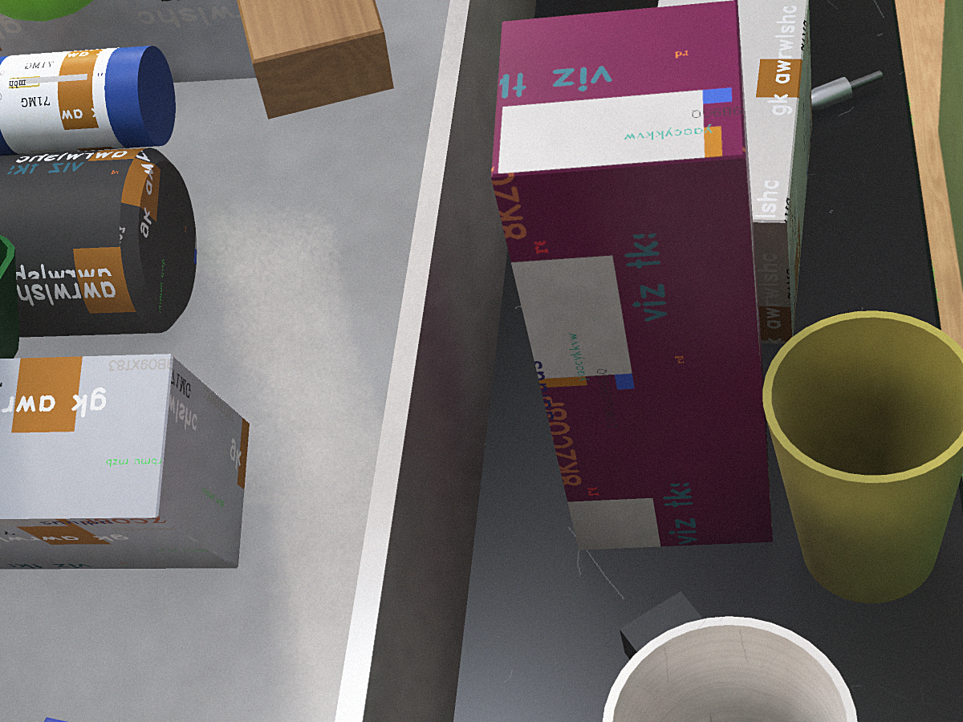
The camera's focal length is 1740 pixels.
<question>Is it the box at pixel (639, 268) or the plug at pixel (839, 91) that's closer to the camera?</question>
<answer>the box</answer>
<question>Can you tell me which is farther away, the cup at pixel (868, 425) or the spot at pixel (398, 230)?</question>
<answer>the spot at pixel (398, 230)</answer>
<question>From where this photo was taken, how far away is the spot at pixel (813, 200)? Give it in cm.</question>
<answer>78.3 cm</answer>
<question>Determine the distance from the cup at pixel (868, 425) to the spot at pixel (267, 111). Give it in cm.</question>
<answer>30.7 cm</answer>
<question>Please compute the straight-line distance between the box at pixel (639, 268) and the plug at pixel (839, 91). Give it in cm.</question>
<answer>29.8 cm</answer>
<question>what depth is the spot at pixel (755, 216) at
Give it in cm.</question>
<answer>67.9 cm</answer>
